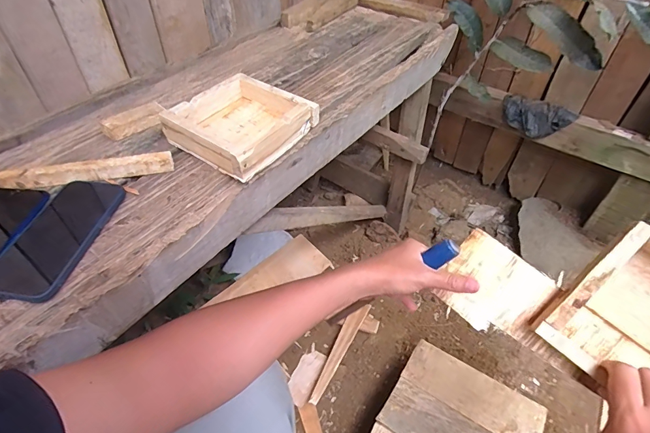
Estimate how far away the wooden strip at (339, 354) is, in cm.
88.3
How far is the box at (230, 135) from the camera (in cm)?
50.2
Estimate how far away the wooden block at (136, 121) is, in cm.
53.0
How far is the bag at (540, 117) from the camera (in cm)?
100.2
